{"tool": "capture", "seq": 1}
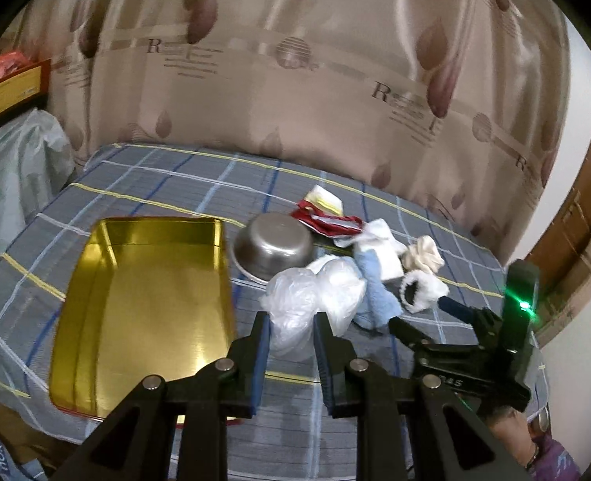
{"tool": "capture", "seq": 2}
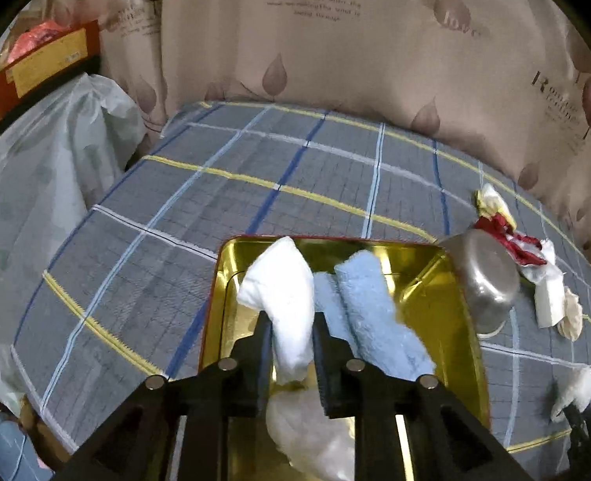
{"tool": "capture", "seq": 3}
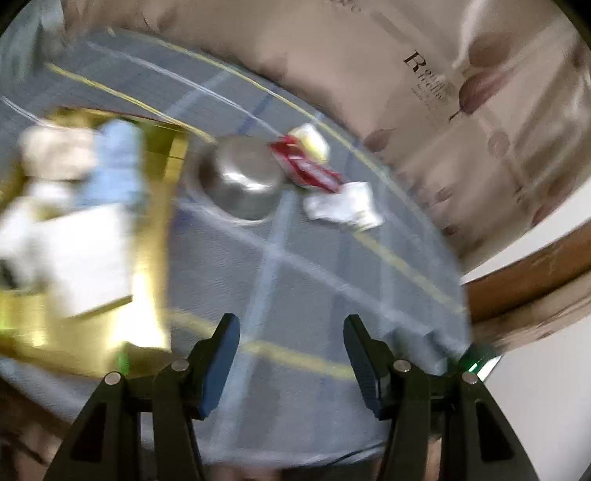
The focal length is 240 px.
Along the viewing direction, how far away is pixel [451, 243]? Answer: roughly 731 millimetres
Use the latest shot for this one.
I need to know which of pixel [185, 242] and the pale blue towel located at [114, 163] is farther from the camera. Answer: pixel [185, 242]
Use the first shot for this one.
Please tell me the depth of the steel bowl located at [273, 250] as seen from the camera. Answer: roughly 298 millimetres
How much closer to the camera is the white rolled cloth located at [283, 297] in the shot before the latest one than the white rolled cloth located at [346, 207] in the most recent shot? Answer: 264 millimetres
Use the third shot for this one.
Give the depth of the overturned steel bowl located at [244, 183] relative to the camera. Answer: roughly 251 millimetres
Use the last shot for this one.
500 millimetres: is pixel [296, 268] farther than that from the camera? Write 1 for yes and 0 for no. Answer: 0
